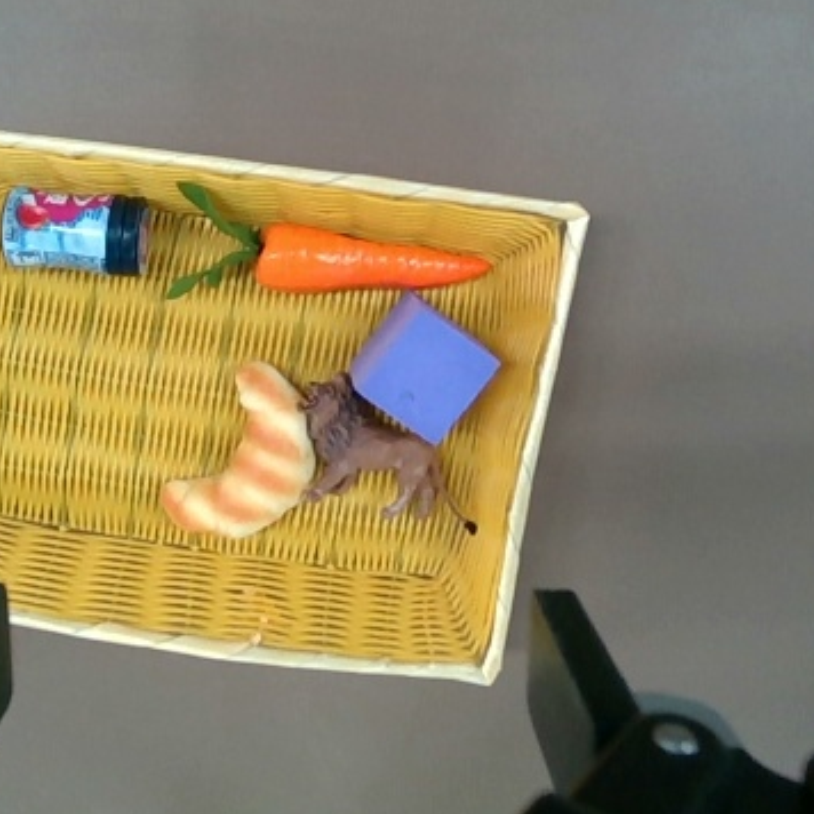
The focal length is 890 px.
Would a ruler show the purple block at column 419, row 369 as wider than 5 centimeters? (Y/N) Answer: Y
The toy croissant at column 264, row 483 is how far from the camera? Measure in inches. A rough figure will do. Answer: Somewhere near 21 inches.
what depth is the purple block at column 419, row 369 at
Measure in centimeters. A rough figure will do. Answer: Depth: 50 centimeters.
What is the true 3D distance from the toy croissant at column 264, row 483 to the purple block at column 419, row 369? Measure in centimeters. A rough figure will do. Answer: I'd say 12 centimeters.
